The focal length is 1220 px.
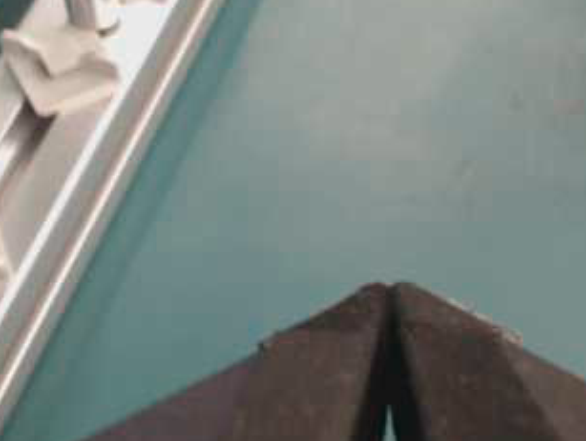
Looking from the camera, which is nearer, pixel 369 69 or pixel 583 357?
pixel 583 357

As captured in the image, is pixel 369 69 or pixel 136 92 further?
pixel 369 69

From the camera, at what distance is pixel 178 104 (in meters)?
0.29

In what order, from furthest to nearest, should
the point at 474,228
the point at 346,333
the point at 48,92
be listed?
the point at 474,228 → the point at 48,92 → the point at 346,333

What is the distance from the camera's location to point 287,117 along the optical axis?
0.960ft

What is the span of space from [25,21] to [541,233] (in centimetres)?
12.4

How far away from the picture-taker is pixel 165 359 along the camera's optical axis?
25.9 cm

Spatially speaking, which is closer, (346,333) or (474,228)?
(346,333)

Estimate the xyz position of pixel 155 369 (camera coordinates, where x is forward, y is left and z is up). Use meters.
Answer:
(0.258, 0.029, -0.032)

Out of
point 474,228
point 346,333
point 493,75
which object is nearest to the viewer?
point 346,333

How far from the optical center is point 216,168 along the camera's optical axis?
28.5cm

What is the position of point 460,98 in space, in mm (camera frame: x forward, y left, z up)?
(297, -41, 30)

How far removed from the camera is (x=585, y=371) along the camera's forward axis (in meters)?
0.26

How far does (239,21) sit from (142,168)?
0.05 m

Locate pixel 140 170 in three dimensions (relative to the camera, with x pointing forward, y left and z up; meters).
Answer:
(0.284, 0.035, 0.011)

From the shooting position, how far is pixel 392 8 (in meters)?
0.31

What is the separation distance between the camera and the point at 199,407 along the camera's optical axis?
10.1 cm

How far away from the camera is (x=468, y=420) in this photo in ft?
0.31

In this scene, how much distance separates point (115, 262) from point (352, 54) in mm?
81

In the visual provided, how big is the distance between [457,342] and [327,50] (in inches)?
7.54

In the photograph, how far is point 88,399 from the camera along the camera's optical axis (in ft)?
0.83

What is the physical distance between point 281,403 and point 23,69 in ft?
0.56

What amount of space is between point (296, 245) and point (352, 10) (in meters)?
0.07
